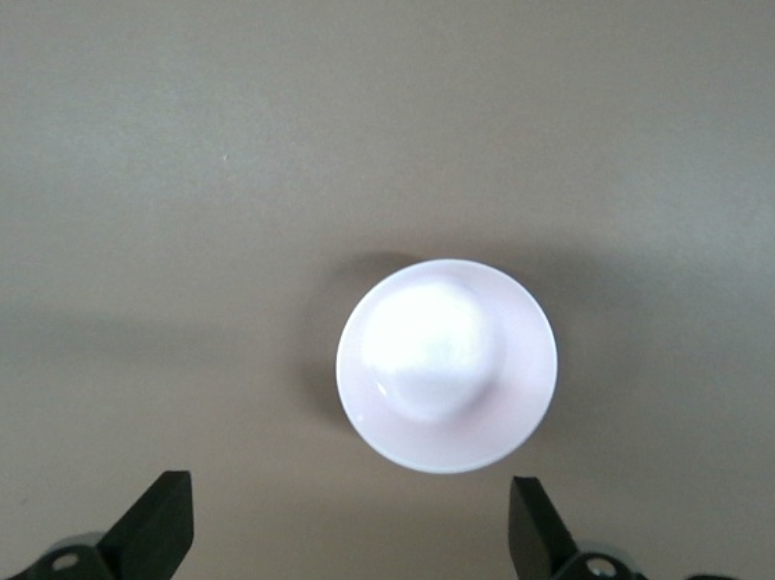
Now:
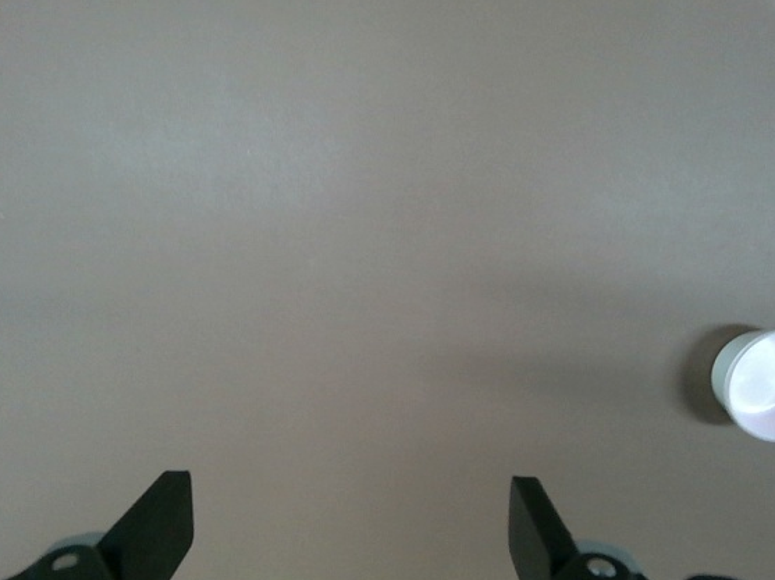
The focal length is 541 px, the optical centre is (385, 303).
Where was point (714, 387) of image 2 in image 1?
out of view
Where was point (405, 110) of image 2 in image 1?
[519, 94]
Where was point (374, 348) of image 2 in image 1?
[444, 504]
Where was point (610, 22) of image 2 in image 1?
out of view
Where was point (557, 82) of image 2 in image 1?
out of view
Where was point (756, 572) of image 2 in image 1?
out of view
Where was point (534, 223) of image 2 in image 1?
[728, 299]
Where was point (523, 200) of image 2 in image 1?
[713, 260]
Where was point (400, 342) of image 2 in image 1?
[487, 495]
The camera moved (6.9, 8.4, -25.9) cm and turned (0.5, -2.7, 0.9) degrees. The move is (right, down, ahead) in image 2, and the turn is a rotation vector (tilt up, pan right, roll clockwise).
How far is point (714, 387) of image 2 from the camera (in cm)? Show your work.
Same point in image 1: out of view, so can't triangulate
Estimated depth ≈ 59.9 cm
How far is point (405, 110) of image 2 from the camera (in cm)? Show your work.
Same point in image 1: (519, 94)
Lens distortion: small
Corrected for the turn = (519, 94) rotated by (-0.5, 2.7, -0.9) degrees = (543, 94)
Shift in x = 543 - 405 = 138 px
Pixels from centre = 543 - 385 = 158 px
Depth = (focal length * move right - pixels from centre * move ahead) / shift = (541 * 6.9 - 158 * (-25.9)) / 138 = (3732.9 - (-4092.2)) / 138 = 7825.1 / 138 = 56.7 cm
